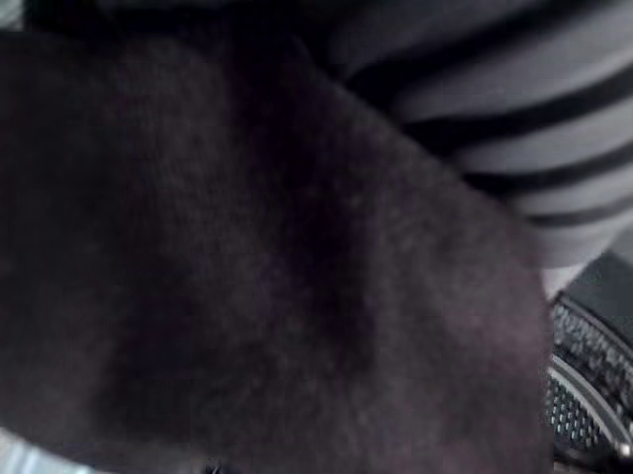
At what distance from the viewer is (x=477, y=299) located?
0.07 meters

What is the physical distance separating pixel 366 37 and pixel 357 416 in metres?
0.06

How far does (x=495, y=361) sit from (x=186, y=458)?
6.5cm

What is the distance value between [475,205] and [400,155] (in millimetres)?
21

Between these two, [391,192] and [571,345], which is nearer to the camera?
[391,192]

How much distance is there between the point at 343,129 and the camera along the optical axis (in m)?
0.05

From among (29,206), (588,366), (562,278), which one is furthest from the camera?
(588,366)

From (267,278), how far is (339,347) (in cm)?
1.9

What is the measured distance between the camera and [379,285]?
57mm

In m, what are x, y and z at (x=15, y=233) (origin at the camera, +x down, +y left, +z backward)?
(-0.002, 0.047, -0.045)

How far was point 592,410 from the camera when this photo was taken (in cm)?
40.2

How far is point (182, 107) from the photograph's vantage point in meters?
0.05

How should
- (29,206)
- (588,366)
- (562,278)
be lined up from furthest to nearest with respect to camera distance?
(588,366) > (562,278) > (29,206)

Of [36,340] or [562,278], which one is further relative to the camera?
[562,278]

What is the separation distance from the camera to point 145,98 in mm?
52

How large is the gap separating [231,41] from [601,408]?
22.73 inches

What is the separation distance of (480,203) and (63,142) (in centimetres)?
7.8

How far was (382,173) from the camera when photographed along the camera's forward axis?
0.183 feet

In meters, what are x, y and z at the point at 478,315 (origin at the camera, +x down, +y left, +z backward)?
(0.015, -0.034, -0.066)

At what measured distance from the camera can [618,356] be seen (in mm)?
407

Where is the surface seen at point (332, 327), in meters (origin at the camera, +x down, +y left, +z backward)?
(0.015, -0.002, -0.057)

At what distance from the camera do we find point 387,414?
5.4 cm

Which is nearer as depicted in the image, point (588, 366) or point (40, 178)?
point (40, 178)
